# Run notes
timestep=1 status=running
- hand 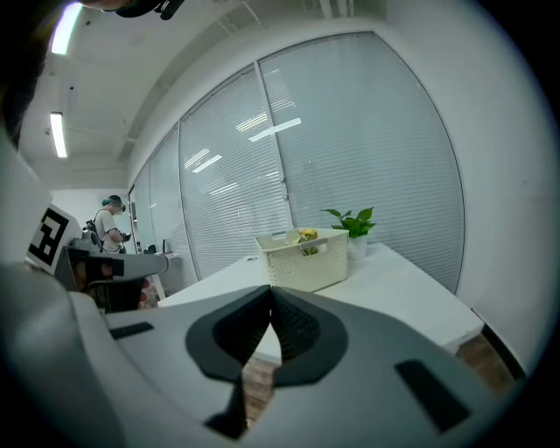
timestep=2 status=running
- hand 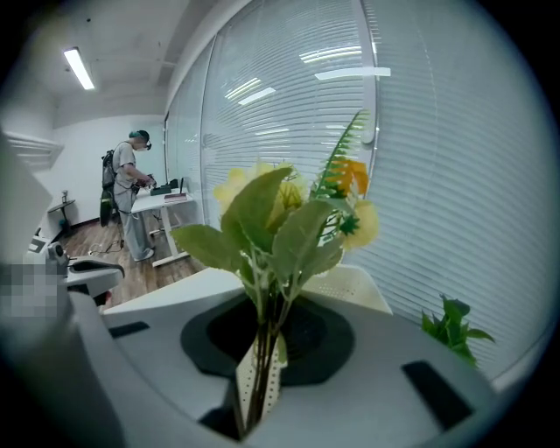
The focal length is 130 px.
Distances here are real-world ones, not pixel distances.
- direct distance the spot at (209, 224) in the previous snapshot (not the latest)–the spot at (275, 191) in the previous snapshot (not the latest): 66 centimeters
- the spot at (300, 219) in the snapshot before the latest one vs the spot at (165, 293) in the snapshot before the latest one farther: The spot at (165, 293) in the snapshot before the latest one
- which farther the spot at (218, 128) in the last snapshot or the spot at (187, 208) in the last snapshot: The spot at (187, 208) in the last snapshot
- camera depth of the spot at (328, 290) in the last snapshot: 29 centimeters
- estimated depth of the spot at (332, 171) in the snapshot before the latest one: 65 centimeters
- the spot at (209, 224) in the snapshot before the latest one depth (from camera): 105 centimeters
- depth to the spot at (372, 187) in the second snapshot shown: 28 centimeters
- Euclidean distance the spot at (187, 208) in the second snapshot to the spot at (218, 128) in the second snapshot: 125 centimeters
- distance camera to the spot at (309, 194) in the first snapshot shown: 72 centimeters
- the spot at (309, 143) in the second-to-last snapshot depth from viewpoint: 68 centimeters
